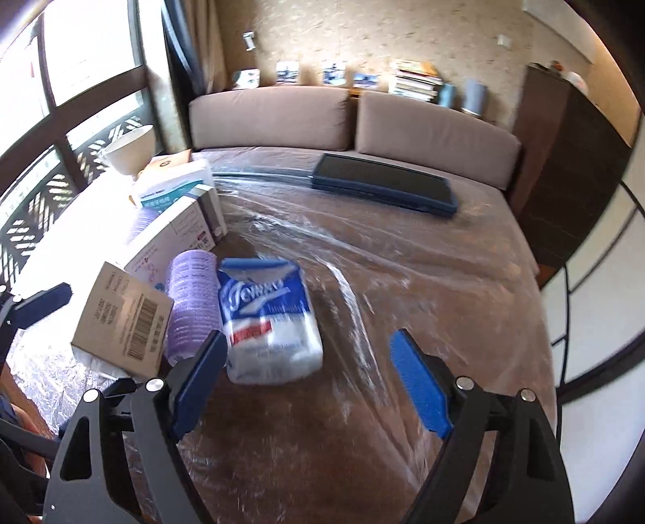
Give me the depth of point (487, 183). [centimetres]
around 109.2 centimetres
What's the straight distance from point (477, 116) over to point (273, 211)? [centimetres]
around 153.0 centimetres
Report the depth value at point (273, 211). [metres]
around 0.229 metres
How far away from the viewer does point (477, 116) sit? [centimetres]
around 99.5 centimetres
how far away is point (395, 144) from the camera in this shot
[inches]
around 43.5 inches
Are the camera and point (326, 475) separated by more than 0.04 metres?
yes
